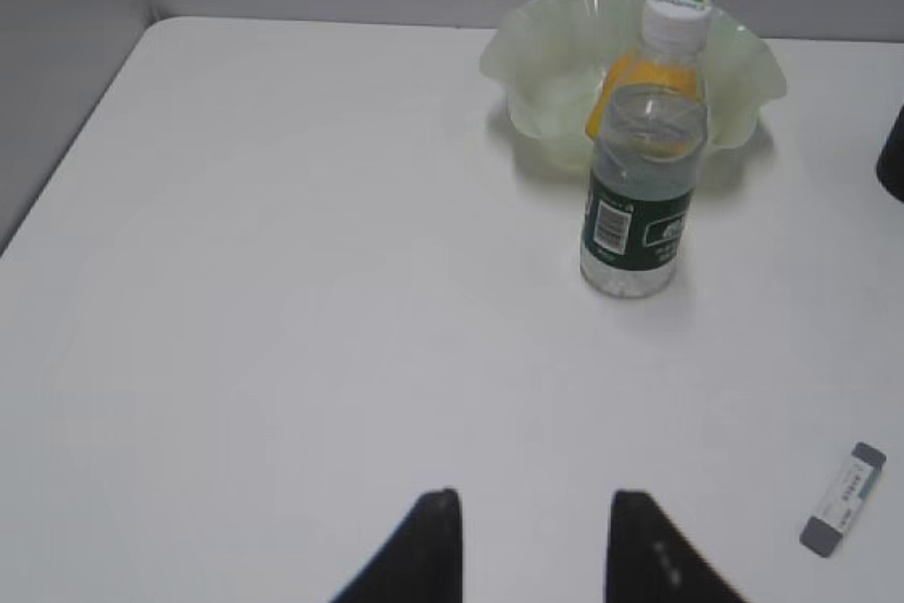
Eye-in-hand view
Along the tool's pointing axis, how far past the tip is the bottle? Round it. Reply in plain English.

Estimated 12 inches.

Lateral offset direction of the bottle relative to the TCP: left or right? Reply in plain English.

I'd say right.

